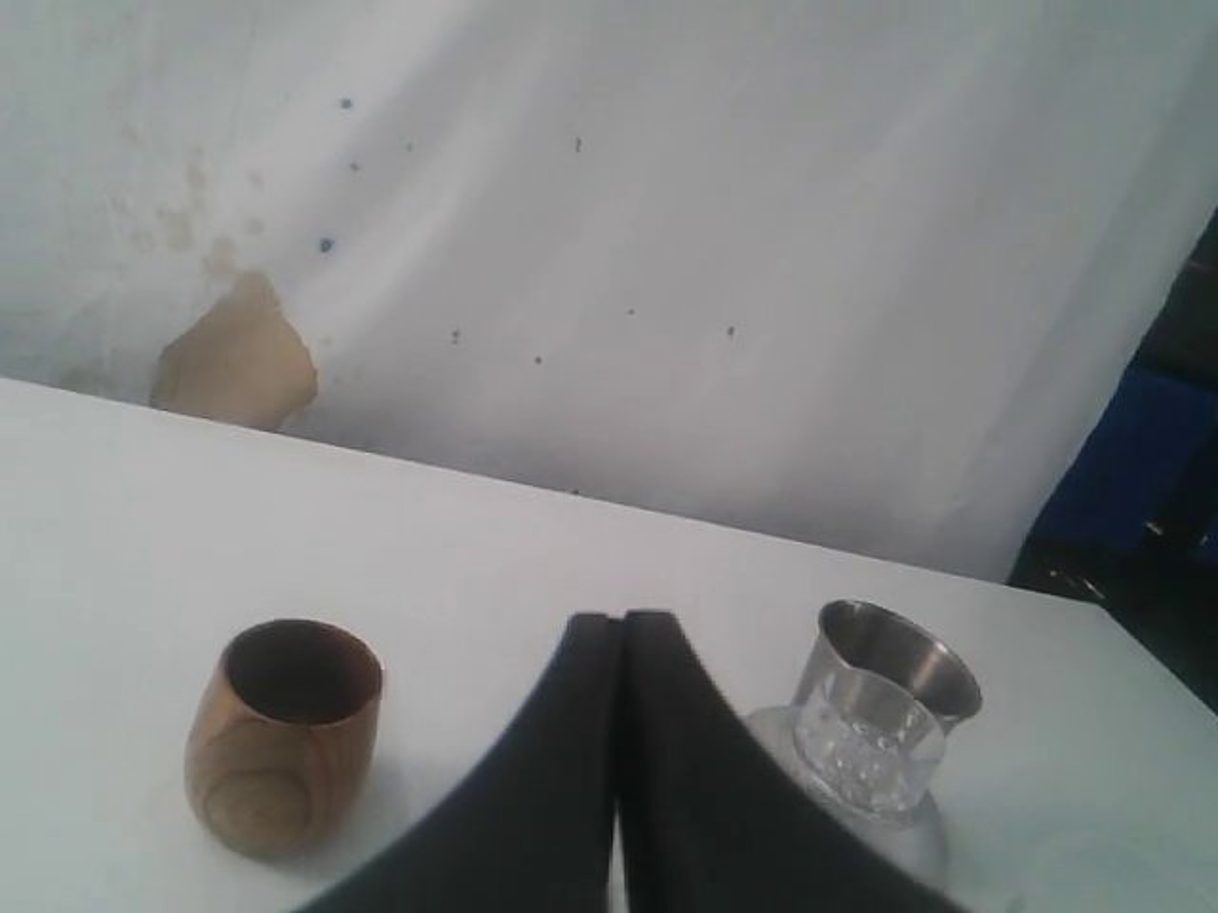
Prompt: For a 11 cm opening, is the small round-bellied brown wooden cup narrow enough?
(A) Yes (B) No
Response: A

Prompt: Estimate depth: the frosted dome cap.
(A) 46 cm (B) 30 cm (C) 70 cm
Response: A

